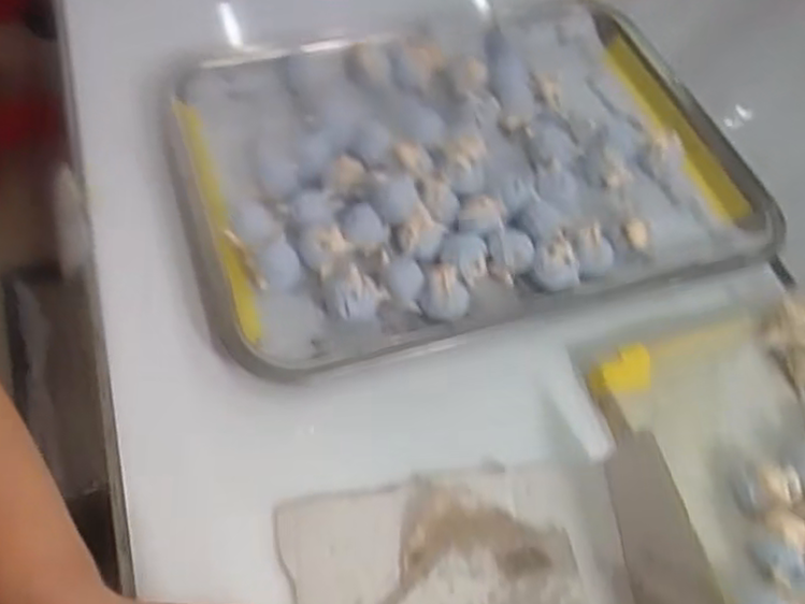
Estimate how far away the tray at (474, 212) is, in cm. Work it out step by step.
Opposite edges: (194, 270), (726, 138)
True span ≈ 35.2 cm
Span in pixels = √((726 − 194)² + (270 − 138)²) = 548 px
Focal length ≈ 740 px
Depth = focal length × true span / span in pixels = 740 × 35.2 / 548 = 47.5 cm
